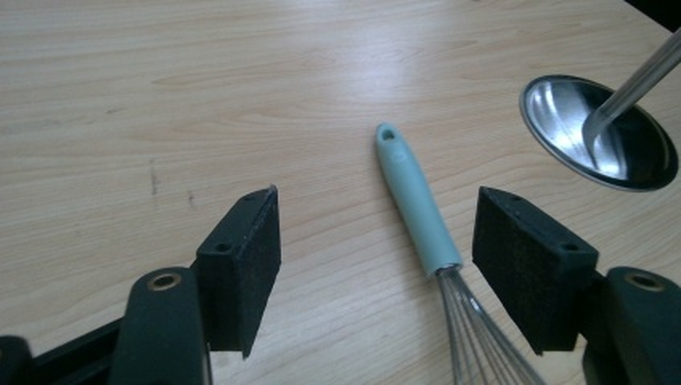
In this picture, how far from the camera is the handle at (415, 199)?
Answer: 21.9 cm
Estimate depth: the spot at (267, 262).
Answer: 9.0 cm
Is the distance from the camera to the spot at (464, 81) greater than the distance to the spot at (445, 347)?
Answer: yep
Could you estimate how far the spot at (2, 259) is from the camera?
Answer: 18.6 cm
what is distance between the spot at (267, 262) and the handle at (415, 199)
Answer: 14.5 cm
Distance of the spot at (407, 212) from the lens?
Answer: 21.9 cm
